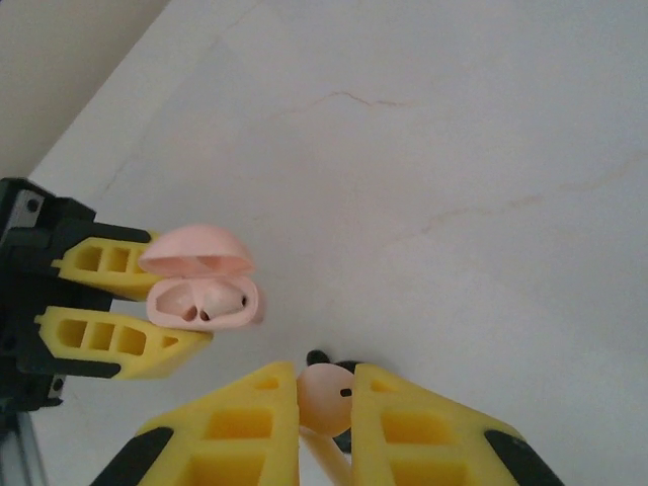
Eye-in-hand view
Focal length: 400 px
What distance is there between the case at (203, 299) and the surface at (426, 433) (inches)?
4.3 in
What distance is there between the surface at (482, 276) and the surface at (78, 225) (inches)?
8.2 in
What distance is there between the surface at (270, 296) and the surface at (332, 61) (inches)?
8.7 in
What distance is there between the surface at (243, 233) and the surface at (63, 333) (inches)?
7.2 in
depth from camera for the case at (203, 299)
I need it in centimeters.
15.7 cm
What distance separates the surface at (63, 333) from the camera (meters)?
0.158 m
